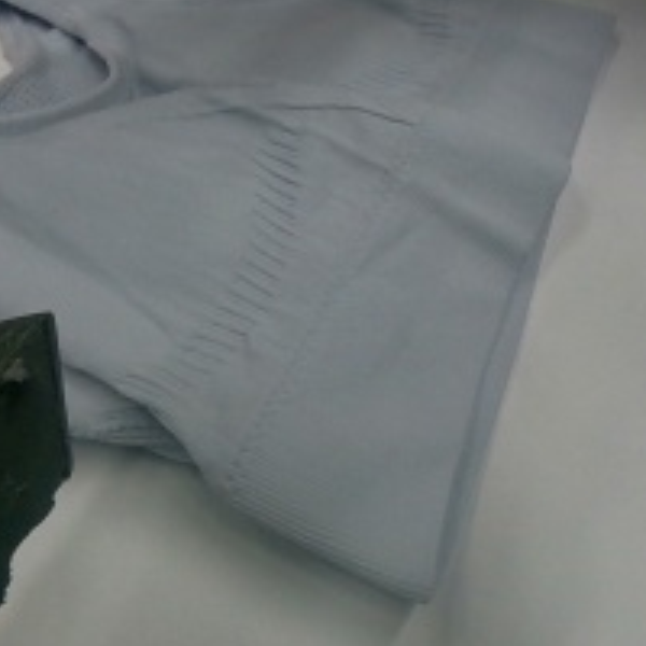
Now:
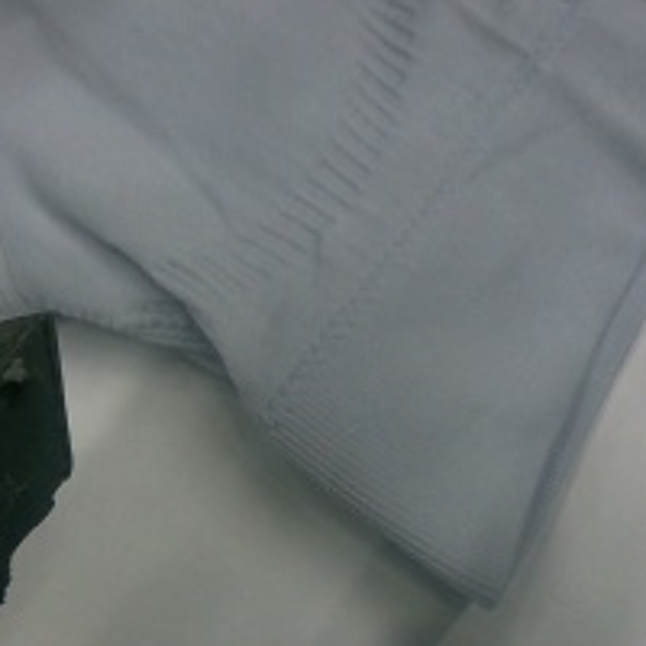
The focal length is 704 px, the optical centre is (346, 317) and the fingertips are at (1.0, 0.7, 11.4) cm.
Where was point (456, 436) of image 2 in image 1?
[379, 474]
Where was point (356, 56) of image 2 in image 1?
[253, 189]
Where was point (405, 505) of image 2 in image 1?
[347, 533]
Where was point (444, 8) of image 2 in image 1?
[316, 142]
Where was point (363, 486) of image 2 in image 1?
[310, 524]
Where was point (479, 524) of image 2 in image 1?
[407, 539]
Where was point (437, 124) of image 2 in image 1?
[326, 233]
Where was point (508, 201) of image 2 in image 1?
[391, 286]
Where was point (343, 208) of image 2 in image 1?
[262, 311]
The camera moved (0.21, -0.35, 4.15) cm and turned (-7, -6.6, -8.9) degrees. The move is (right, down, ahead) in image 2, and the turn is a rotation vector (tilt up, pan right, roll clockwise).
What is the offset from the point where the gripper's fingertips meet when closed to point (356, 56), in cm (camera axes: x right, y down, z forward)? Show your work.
Same point in image 1: (253, 189)
Lens distortion: small
Corrected for the turn = (253, 189) rotated by (7, 6.6, 8.9) degrees = (361, 92)
Shift in y = 92 - 56 = 36 px
Pixels from centre = 92 - 317 = -225 px
Depth = (focal length · move down - pixels from centre · move ahead) / shift = (704 · (-0.35) - (-225) · 4.15) / 36 = (-246.4 - (-933.75)) / 36 = 687.35 / 36 = 19.1 cm
Right of the camera = (x - centre x) · depth / focal length = (356 - 346) · 19.1 / 704 = 0.3 cm
Down from the camera = (y - centre y) · depth / focal length = (56 - 317) · 19.1 / 704 = -7.1 cm
From the fingertips = (right, down, depth) - fingertips = (0.3, -7.1, 19.1) - (1.0, 0.7, 11.4) = (-0.7, -7.8, 7.7) cm
Is that point where the fingertips would close? no
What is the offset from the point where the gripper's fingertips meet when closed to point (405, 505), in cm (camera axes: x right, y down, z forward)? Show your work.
Same point in image 1: (347, 533)
Lens distortion: small
Corrected for the turn = (347, 533) rotated by (7, 6.6, 8.9) degrees = (401, 447)
Shift in y = 447 - 505 = -58 px
Pixels from centre = 447 - 317 = 130 px
Depth = (focal length · move down - pixels from centre · move ahead) / shift = (704 · (-0.35) - 130 · 4.15) / (-58) = (-246.4 - 539.5) / (-58) = -785.9 / (-58) = 13.5 cm
Right of the camera = (x - centre x) · depth / focal length = (405 - 346) · 13.5 / 704 = 1.1 cm
Down from the camera = (y - centre y) · depth / focal length = (505 - 317) · 13.5 / 704 = 3.6 cm
From the fingertips = (right, down, depth) - fingertips = (1.1, 3.6, 13.5) - (1.0, 0.7, 11.4) = (0.1, 2.9, 2.1) cm
Is that point where the fingertips would close? no
